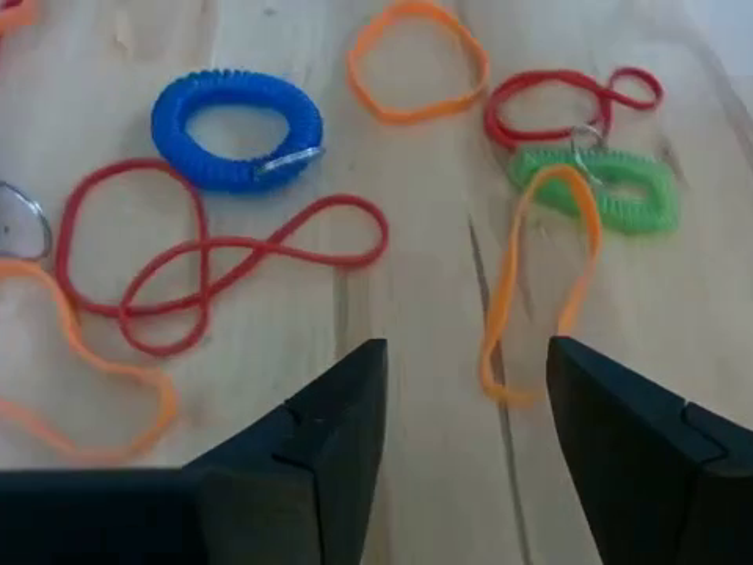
Work out how far the orange strip seen at (501, 393) is from the camera's viewpoint.
A: 29.1 cm
B: 60.2 cm
C: 14.1 cm
=> C: 14.1 cm
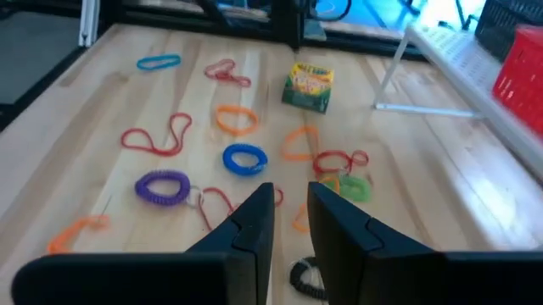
Work out how far the purple coil is from the camera's viewpoint.
A: 113.5 cm
B: 56.0 cm
C: 230.2 cm
D: 27.6 cm
=> D: 27.6 cm
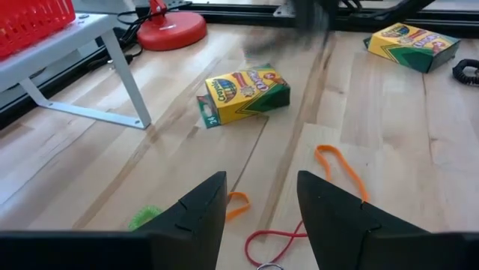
Work out how far the yellow-and-green crayon box seen at (248, 92) is from the camera's viewpoint.
A: 17.9 cm
B: 6.1 cm
C: 10.4 cm
D: 30.6 cm
=> D: 30.6 cm
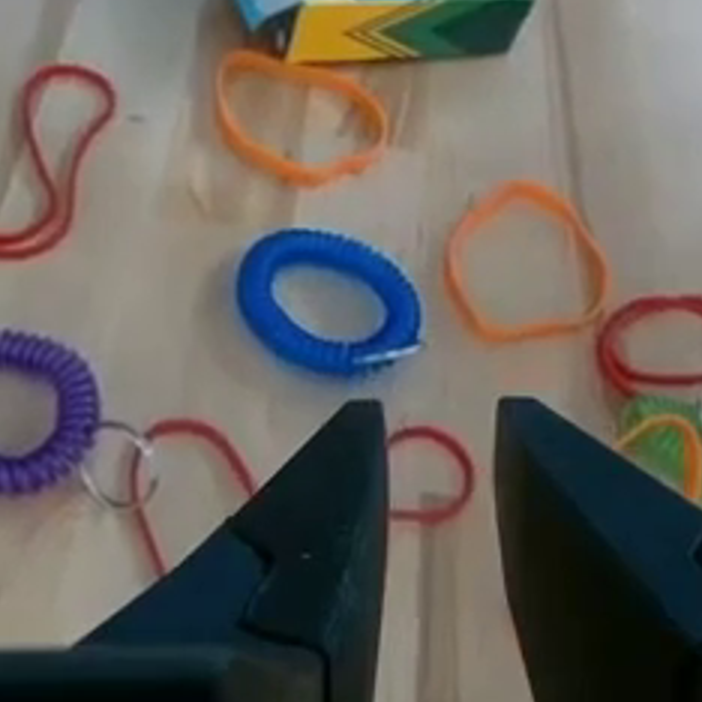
Work out how far the blue coil seen at (328, 250) is from the camera's viewpoint.
A: 15.8 cm
B: 29.9 cm
C: 4.4 cm
D: 8.3 cm
=> B: 29.9 cm
